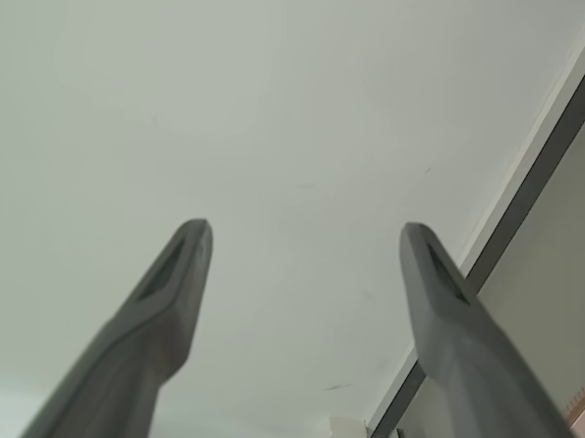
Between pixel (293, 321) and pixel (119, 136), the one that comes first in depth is pixel (119, 136).
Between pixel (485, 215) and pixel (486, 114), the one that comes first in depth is pixel (486, 114).
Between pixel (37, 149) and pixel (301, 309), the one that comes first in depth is pixel (37, 149).
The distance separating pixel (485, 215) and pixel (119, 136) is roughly 59cm.
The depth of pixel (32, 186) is 73cm.
